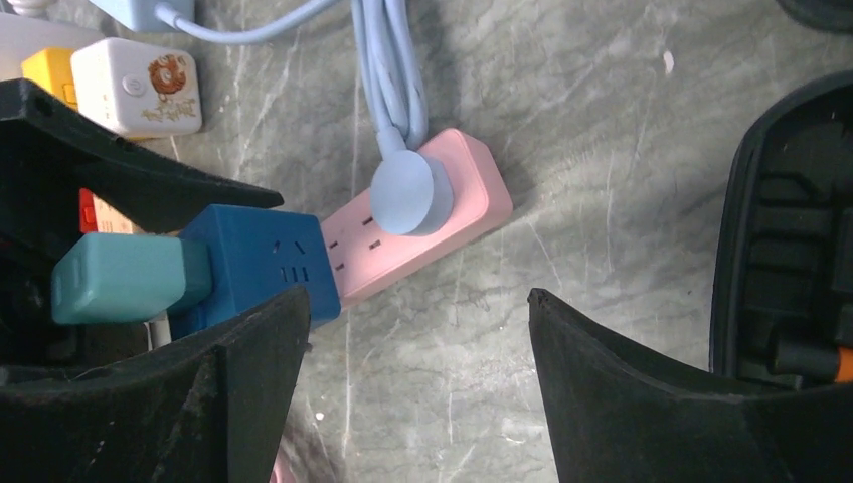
Q1. For a person standing where the camera is and facing the same way, which hand, right or left, is nearer to the teal plug?
A1. left

Q2. From the camera's view, to catch the teal plug before it topples sideways into the blue cube socket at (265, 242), put the support on its left or right side?
A2. right

Q3. Dragging the blue cube socket to the right in the image: away from the centre or toward the centre?
A3. toward the centre

